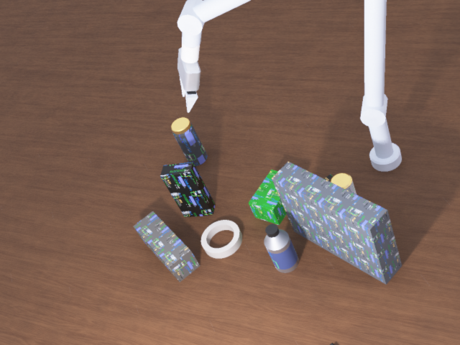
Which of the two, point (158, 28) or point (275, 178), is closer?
point (275, 178)

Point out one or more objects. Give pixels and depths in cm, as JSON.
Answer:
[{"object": "bottle", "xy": [280, 249], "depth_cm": 158.2}, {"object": "jar", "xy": [189, 141], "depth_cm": 192.7}]

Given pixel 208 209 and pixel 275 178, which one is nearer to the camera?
pixel 275 178

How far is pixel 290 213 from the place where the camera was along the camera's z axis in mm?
1653

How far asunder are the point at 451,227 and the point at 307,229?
1.087ft

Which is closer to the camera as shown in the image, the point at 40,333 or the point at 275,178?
the point at 275,178

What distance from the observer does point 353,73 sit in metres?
2.052

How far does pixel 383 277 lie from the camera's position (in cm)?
152.1

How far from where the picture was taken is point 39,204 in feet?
6.956

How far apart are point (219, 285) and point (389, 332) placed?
1.436ft

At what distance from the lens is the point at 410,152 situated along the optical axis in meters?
1.776

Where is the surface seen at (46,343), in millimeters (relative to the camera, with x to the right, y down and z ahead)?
(-470, 437, 1743)

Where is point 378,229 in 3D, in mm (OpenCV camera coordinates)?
(309, 119, 1418)

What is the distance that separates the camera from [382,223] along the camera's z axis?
142.1cm

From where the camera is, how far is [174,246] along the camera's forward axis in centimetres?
172.6

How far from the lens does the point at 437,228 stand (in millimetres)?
1593

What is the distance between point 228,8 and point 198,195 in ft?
1.678

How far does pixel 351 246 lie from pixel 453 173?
0.360 metres
